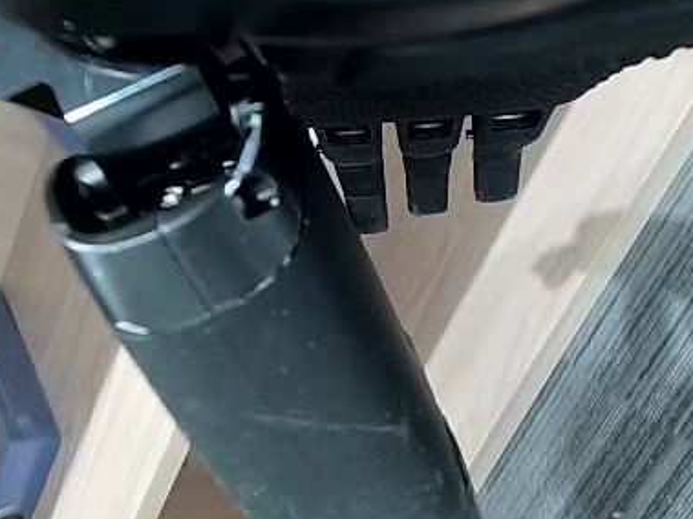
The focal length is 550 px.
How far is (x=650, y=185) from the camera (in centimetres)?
48.8

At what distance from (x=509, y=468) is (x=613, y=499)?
10.6cm

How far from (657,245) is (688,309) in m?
0.067

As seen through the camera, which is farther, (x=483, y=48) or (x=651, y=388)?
(x=651, y=388)

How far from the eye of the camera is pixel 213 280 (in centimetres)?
5.6

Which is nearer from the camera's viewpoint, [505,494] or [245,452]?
[245,452]

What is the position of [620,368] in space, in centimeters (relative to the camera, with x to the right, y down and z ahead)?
(27.4, 10.9, 54.7)

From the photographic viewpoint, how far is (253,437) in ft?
0.215

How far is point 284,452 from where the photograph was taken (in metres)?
0.067

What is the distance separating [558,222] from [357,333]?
51.1cm

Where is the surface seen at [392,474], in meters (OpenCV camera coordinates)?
(0.006, 0.028, 0.070)

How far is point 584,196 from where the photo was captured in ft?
1.705

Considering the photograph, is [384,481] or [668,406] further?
[668,406]

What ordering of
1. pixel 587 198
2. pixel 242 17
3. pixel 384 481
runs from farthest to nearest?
pixel 587 198, pixel 384 481, pixel 242 17

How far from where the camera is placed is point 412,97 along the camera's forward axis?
6.9 centimetres

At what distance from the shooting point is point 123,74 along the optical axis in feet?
0.185

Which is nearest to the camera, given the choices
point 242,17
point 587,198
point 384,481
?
point 242,17

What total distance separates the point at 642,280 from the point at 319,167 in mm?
562

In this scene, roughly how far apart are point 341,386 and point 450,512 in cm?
2.9

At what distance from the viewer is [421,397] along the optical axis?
0.239ft

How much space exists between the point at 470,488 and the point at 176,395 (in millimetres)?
48

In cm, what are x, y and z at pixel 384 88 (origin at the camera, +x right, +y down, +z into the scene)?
(0.4, -2.0, 6.6)

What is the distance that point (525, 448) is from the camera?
595mm
